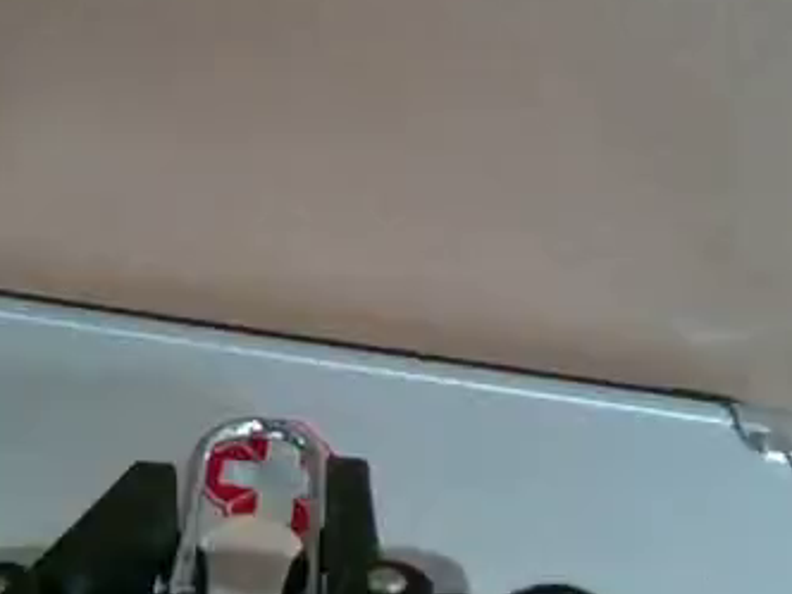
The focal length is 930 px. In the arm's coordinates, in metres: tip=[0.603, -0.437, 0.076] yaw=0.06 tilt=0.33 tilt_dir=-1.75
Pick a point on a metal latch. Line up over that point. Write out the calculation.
Metal latch: pixel (237, 576)
Spot straight below the gripper: (246, 506)
Error right in the picture ≈ 0.001 m
Error up in the picture ≈ 0.002 m
Picture right, in the arm's axes = (cos(yaw), sin(yaw)) = (cos(0.06), sin(0.06)) = (0.998, 0.060)
Picture up, in the arm's axes = (-sin(yaw), cos(yaw)) = (-0.060, 0.998)
Move = error right × picture right + error up × picture up = 0.001 × (0.998, 0.060) + 0.002 × (-0.060, 0.998) = (0.001, 0.002) m
New position = tip + move = (0.603, -0.437) + (0.001, 0.002) = (0.604, -0.435) m
Length of the move = √(0.001² + 0.002²) = 0.002 m
Lined up before moving (within 0.02 m)? 0.002 < 0.02, so yes
